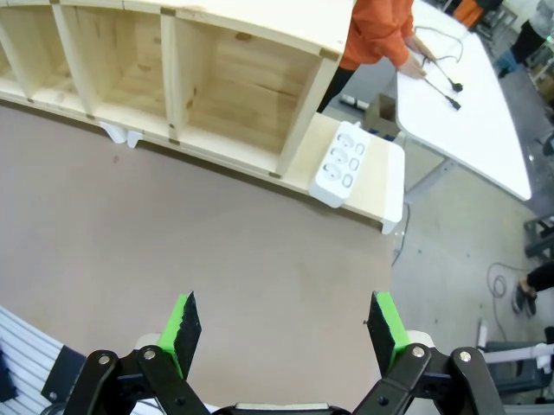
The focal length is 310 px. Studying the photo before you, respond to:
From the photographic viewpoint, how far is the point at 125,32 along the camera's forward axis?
483 millimetres

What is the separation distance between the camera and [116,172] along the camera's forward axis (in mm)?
547

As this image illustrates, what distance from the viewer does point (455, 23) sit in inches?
51.85

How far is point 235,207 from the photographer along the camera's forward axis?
0.576 meters

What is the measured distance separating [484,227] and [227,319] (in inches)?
85.95

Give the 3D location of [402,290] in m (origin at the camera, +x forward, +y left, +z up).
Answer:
(1.612, -0.697, -0.421)

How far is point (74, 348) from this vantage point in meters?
0.408

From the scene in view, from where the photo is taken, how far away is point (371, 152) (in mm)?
639

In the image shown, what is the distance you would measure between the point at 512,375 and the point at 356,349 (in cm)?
181.6

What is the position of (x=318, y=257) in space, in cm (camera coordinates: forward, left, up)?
(57.4, -7.6, -7.8)

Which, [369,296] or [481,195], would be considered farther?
[481,195]

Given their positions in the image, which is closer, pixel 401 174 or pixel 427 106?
pixel 401 174

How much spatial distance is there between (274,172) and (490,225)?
2.187 metres

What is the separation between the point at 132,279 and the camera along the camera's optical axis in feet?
1.578

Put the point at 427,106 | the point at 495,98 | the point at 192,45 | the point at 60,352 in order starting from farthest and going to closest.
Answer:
the point at 495,98 > the point at 427,106 > the point at 60,352 > the point at 192,45

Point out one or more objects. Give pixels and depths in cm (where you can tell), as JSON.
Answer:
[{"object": "power strip", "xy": [342, 161], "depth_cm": 56.0}, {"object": "cable", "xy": [456, 86]}]

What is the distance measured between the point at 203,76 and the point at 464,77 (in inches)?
42.86

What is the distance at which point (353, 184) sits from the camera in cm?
54.3
